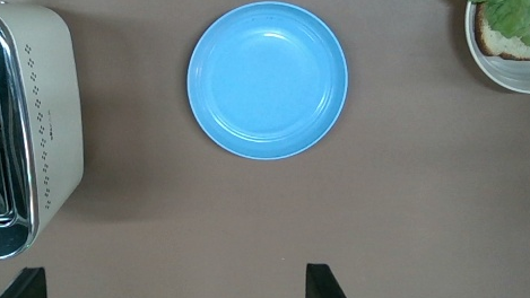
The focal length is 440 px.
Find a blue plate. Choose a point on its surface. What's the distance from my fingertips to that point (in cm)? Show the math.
Where the fingertips would meet: pixel (179, 274), depth: about 16.4 cm
Blue plate: pixel (267, 69), depth: about 55.7 cm
Forward = object depth - fingertip depth = 55.7 - 16.4 = 39.3 cm
Right of the fingertips: about 8.7 cm
Down from the fingertips: about -11.2 cm
Distance = sqrt(forward^2 + right^2 + down^2) = sqrt(39.3^2 + 8.7^2 + (-11.2)^2) = 41.8 cm
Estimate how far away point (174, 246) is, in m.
0.621
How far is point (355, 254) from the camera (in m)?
0.621
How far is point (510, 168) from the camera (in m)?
0.592
